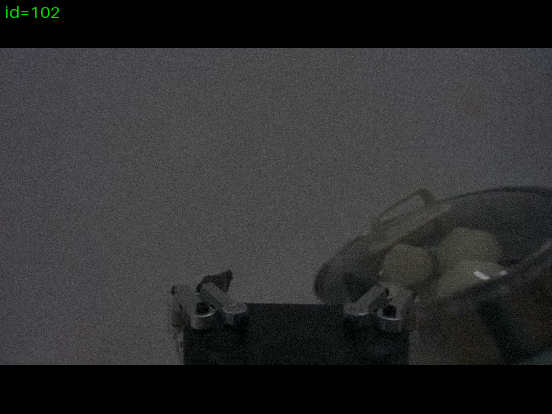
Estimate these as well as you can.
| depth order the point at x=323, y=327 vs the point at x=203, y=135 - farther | the point at x=203, y=135 |
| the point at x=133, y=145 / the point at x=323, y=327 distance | 619 millimeters |
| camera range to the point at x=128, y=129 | 624 millimeters |
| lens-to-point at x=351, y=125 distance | 677 millimeters |
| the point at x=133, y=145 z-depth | 624 millimeters |
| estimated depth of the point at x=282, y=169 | 663 millimeters |
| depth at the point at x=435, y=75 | 700 millimeters |
